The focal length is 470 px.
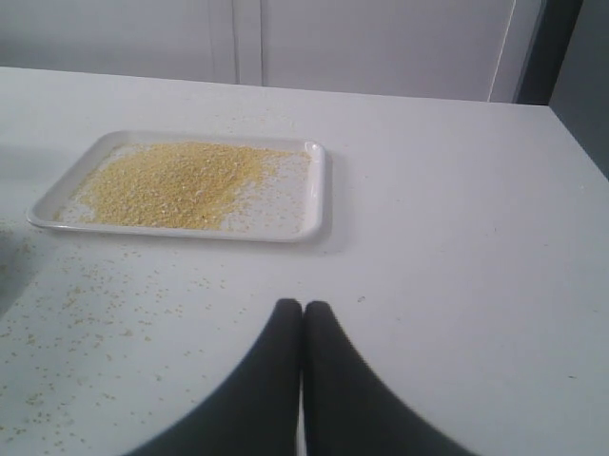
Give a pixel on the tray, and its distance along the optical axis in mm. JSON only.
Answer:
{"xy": [314, 205], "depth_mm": 459}

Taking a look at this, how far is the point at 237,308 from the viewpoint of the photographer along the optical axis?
13.87 inches

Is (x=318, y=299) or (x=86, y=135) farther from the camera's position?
(x=86, y=135)

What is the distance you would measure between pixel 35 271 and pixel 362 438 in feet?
1.281

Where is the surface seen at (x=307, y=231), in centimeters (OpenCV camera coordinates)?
(0.4, 2.2, 42.6)

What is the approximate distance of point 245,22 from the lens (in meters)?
0.875

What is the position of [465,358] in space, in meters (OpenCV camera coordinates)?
(0.109, 0.102, 0.318)

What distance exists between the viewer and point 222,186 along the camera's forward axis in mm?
482

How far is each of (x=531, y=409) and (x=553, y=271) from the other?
0.139m

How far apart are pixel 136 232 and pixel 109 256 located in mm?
32

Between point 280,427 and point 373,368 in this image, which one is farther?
point 373,368

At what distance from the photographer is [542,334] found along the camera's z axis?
335 mm

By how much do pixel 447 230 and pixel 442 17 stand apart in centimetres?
55.4

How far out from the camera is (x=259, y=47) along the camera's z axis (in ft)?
2.948

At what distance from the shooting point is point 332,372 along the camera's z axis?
0.082 metres

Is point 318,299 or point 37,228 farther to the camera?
point 37,228

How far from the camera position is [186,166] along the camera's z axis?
0.512 m

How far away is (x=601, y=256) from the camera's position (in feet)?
1.322
